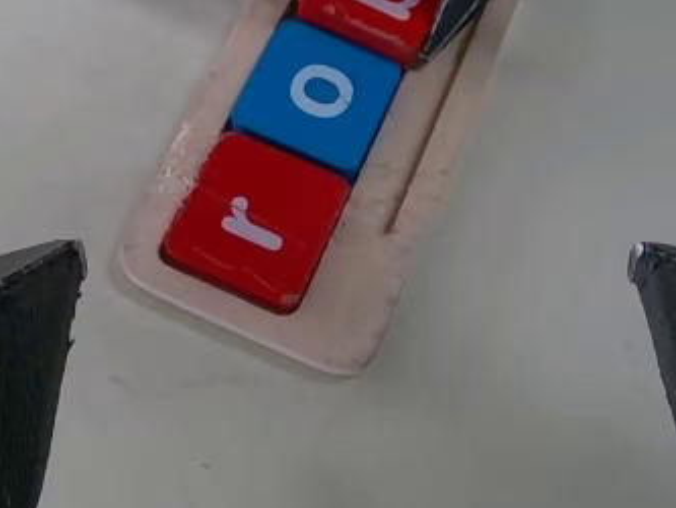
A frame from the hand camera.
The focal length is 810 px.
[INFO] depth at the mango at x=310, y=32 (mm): mango not found
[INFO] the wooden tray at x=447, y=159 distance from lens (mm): 184
